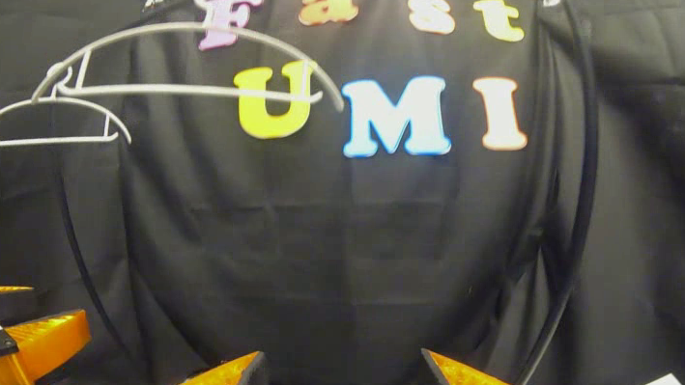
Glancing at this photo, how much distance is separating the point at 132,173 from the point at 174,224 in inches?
10.80

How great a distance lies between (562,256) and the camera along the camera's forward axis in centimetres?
81.1

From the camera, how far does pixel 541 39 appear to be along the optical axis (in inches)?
36.35

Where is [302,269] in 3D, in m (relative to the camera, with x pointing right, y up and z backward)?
(-0.134, -0.293, -1.004)

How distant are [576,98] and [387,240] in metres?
0.898

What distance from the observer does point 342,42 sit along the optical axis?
1.000m

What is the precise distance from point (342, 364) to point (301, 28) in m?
1.454

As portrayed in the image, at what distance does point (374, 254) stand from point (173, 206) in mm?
737

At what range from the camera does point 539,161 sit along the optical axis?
947mm

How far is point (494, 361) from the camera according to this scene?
97.8 centimetres

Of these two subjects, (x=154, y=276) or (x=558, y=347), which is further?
(x=154, y=276)

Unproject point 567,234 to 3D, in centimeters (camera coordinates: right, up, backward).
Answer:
(72.3, -12.9, -79.6)

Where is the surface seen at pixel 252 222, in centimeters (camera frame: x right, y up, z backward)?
(-30.1, -10.9, -100.3)

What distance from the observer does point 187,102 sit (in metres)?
0.979

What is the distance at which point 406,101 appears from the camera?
0.990m

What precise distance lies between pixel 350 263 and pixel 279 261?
23.9 centimetres

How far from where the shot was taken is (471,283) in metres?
1.008

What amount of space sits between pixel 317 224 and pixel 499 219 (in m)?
0.629

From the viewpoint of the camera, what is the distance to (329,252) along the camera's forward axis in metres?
1.002
